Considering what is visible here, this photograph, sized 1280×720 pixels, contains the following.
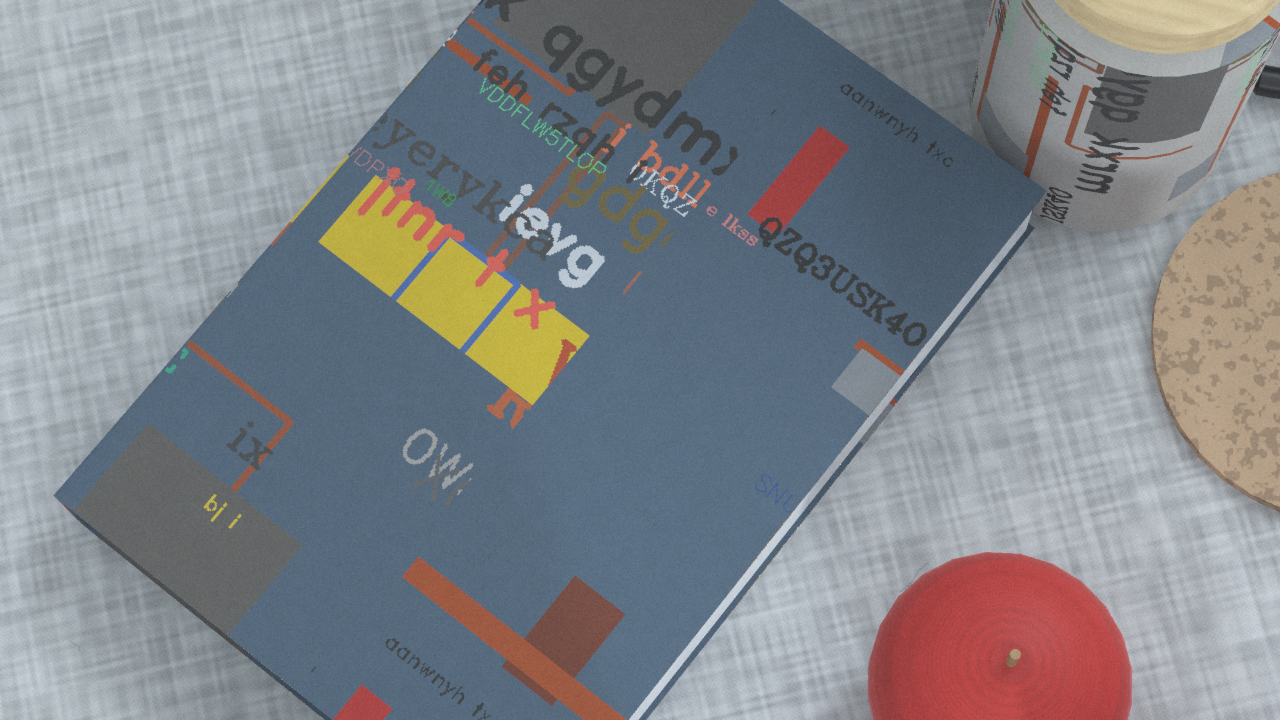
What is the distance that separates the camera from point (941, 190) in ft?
2.404

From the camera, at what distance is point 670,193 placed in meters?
0.735

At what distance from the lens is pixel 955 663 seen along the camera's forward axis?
2.195 ft

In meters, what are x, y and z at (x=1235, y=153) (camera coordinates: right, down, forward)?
(0.163, -0.056, 0.766)

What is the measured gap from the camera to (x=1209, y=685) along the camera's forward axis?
72.5 centimetres

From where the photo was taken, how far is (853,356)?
72.1 centimetres

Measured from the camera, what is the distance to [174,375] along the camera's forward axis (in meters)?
0.724

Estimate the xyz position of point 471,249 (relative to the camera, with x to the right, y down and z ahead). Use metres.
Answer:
(-0.044, -0.029, 0.732)

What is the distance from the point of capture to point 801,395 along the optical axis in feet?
2.356

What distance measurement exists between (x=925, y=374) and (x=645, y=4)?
0.124m

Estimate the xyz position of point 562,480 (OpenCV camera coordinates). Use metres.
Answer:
(-0.020, 0.031, 0.713)

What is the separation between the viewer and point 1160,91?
2.156ft

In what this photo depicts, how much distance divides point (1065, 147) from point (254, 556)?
23.0cm

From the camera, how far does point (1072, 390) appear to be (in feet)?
2.454

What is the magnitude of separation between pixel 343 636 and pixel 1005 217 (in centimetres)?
20.2

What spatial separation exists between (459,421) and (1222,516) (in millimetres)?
202

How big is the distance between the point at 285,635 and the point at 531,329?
0.101 meters

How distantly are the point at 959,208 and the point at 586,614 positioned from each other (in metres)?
0.144
